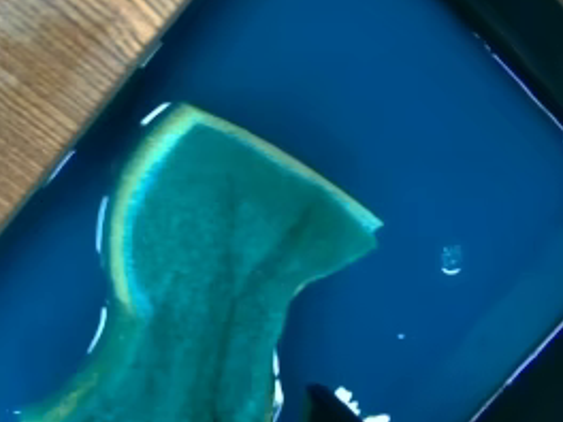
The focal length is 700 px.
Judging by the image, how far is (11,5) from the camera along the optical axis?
182 mm

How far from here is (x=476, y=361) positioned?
0.858 feet

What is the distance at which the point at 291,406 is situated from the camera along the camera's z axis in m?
0.243

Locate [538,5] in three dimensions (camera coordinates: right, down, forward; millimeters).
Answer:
(66, -54, 195)

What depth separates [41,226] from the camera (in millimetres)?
199

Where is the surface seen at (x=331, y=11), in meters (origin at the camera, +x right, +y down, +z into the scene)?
(0.014, -0.059, 0.210)

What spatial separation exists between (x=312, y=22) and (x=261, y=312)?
0.284ft

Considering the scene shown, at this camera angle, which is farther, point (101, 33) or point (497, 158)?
point (497, 158)

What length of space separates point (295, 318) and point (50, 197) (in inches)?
3.54

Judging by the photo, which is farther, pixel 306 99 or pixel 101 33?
pixel 306 99

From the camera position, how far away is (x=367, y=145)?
0.226 m

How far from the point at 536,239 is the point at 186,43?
0.452 ft

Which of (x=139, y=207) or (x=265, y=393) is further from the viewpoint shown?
(x=265, y=393)

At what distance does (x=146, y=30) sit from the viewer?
0.646 feet

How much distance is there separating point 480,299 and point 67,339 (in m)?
0.141

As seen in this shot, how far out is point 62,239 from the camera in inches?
7.93

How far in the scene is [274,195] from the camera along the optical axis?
0.622 ft

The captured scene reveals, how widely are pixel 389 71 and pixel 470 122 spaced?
0.108 ft

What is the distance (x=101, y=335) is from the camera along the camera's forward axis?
20.5 centimetres

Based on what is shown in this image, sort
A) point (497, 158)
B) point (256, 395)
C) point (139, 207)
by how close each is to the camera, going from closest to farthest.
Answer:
point (139, 207)
point (256, 395)
point (497, 158)

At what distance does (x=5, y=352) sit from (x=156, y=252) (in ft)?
0.207

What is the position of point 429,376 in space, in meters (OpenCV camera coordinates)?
(0.050, 0.057, 0.257)

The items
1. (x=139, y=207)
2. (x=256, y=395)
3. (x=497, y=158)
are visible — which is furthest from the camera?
(x=497, y=158)
